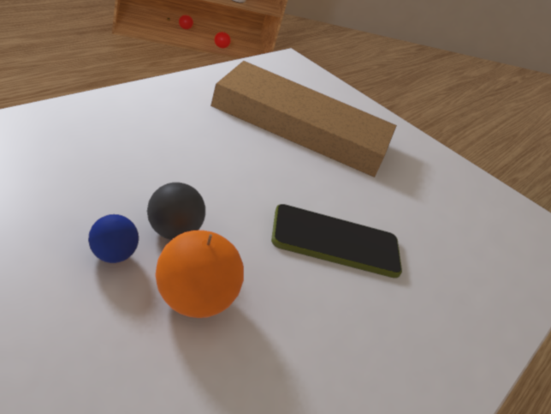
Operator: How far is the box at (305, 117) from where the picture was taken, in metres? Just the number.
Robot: 0.751
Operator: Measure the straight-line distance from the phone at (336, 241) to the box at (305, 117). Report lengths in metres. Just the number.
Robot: 0.206
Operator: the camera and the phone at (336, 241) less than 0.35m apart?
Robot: no
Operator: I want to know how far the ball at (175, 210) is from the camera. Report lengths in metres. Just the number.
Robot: 0.525
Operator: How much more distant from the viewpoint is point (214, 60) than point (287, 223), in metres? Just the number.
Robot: 1.826
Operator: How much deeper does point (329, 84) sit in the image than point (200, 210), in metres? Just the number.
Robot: 0.394
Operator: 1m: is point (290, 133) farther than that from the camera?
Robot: no
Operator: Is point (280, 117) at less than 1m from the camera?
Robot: yes
